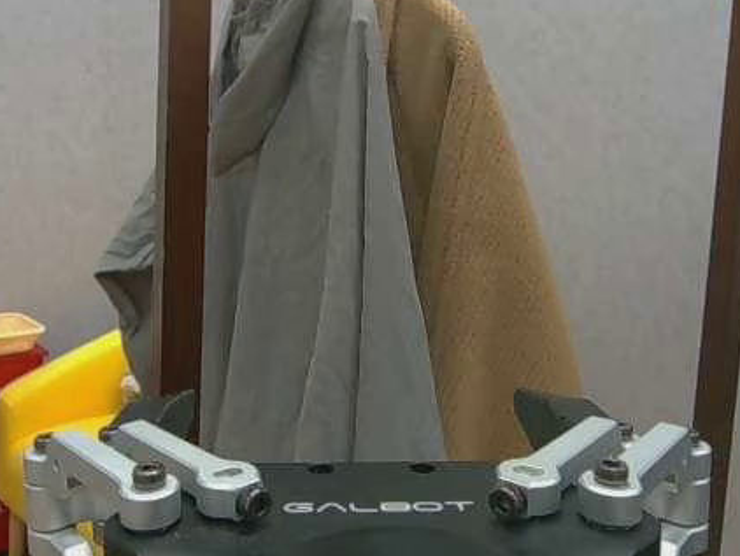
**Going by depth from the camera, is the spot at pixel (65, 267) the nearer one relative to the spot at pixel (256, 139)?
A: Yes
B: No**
B

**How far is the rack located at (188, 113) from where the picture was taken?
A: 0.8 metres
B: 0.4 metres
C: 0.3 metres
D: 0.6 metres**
D

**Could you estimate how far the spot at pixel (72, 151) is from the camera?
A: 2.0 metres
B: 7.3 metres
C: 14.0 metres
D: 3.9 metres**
A

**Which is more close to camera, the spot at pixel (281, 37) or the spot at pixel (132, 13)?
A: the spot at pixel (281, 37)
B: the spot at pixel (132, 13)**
A

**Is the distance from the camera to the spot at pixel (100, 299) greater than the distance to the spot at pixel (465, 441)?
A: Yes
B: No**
A

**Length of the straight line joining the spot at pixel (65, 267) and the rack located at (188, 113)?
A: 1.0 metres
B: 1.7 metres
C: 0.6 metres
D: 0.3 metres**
B

